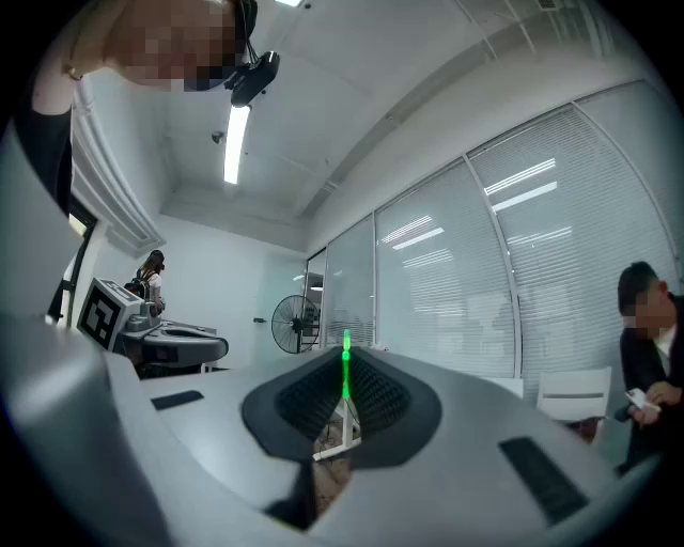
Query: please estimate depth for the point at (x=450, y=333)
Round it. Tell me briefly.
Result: 0.9 m, roughly.
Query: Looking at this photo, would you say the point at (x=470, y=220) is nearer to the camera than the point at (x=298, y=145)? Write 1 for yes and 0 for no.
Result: 1
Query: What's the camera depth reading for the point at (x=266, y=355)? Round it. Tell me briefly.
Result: I'd say 2.5 m.
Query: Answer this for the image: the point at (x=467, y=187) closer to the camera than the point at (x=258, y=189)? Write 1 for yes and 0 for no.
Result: 1
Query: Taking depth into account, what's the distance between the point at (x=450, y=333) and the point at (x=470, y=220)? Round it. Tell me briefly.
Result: About 0.8 m, straight-line.
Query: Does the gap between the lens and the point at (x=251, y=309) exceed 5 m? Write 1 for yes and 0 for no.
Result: 0
